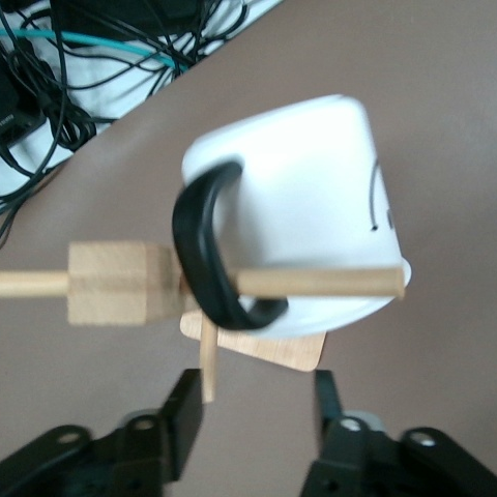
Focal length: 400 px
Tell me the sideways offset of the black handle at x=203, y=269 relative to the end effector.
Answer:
From here, 1.5 cm to the left.
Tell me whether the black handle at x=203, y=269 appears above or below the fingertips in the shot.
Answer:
In the shot, the black handle at x=203, y=269 is above the fingertips.
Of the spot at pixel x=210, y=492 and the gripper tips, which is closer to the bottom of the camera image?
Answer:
The spot at pixel x=210, y=492 is closer to the bottom edge than the gripper tips.
